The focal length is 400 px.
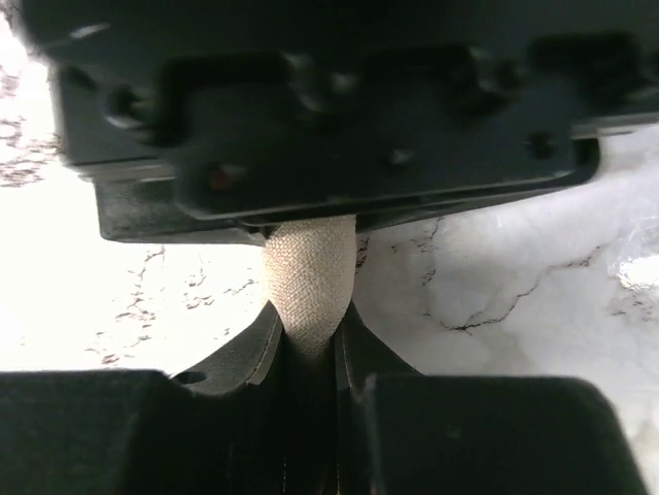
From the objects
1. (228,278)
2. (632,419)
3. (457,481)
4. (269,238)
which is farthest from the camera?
(228,278)

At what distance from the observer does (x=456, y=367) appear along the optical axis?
146mm

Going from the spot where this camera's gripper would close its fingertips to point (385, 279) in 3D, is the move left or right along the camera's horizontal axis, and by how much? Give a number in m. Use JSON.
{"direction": "right", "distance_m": 0.026}

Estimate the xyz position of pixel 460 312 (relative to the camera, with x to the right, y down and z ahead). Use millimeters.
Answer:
(46, 21, 143)

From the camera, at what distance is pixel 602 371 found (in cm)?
12.8

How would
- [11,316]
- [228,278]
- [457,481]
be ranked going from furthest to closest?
[11,316], [228,278], [457,481]

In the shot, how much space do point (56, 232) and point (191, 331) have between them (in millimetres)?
102

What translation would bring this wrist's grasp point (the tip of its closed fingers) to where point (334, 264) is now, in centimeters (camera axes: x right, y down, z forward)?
(0.7, -1.6, -4.2)

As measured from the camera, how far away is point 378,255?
15.1cm

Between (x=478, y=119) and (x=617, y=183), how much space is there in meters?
0.097

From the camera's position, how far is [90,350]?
0.746ft

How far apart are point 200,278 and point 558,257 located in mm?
146

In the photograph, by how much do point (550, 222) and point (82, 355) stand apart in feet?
0.810

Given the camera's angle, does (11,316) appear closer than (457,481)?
No

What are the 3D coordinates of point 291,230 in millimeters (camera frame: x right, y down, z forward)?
(-10, -6, 102)

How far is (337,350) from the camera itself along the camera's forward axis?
93 mm

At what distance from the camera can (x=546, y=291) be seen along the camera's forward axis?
0.429 ft

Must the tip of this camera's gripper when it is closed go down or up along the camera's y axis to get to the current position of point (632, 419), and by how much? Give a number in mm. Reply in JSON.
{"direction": "down", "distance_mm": 34}

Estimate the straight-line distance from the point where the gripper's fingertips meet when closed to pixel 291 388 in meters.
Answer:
0.042

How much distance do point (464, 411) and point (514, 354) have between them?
11.9 centimetres

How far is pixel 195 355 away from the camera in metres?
0.196

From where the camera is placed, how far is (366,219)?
12.0 centimetres

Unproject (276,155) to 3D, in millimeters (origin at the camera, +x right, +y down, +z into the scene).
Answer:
(-6, -11, 44)

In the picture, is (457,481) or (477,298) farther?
(477,298)

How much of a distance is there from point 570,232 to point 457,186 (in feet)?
0.319

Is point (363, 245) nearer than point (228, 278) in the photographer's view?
Yes

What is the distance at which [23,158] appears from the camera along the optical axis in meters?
0.223
